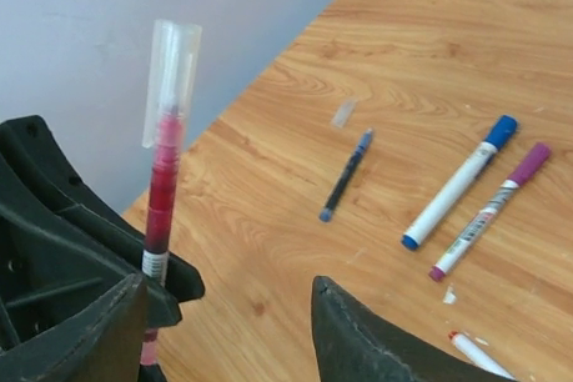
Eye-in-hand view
[request] How far sideways must you move the gripper to be aligned with the purple pen near (x=528, y=167) in m?
[reply] right: 0.239m
[request] Is the gripper going to be short of the purple pen near (x=528, y=167) even after moving 0.094m in the direction it points?
[reply] yes
[request] Which way is the blue pen near (x=506, y=125), left or right of the gripper jaws?
[reply] right
[request] How far ahead of the fingertips, in the direction they point, is the blue pen near (x=506, y=125) in m?
[reply] 0.245m
